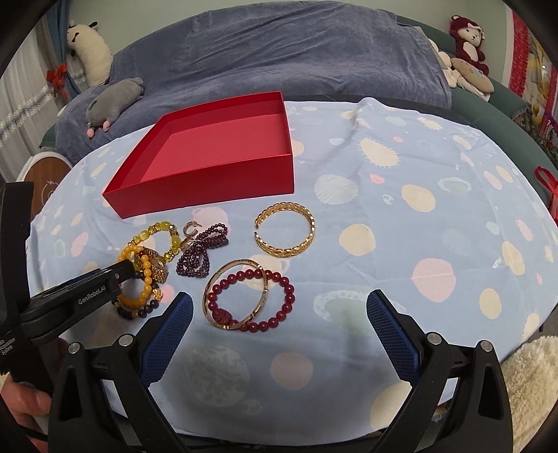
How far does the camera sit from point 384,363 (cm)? 12.1 cm
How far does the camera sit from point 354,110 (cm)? 36.6 cm
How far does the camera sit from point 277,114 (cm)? 36.4 cm
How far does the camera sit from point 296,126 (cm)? 33.3 cm
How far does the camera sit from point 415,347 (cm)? 6.1 cm
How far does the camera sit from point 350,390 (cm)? 11.4 cm
